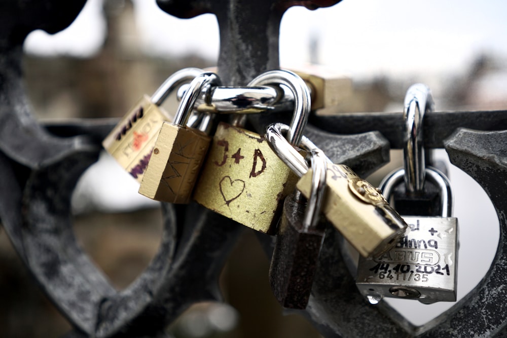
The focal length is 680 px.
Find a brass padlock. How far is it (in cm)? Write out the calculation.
Position in the image: (251, 164)
Opposite edges: (228, 216), (292, 73)
Size in pixels = √((292 - 228)² + (216 - 73)²) = 157 px
Actual size ≈ 6.0 cm
Distance from the camera = focal length × actual size / size in pixels = 680 × 6.0 / 157 = 26.0 cm
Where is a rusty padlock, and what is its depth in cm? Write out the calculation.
Position in the image: (299, 240)
Opposite edges: (286, 307), (318, 150)
Size in pixels = √((318 - 286)² + (307 - 150)²) = 160 px
Actual size ≈ 5.4 cm
Distance from the camera = focal length × actual size / size in pixels = 680 × 5.4 / 160 = 23.0 cm
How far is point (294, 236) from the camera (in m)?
0.227
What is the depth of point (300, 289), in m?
0.230
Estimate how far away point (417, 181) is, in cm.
27.4
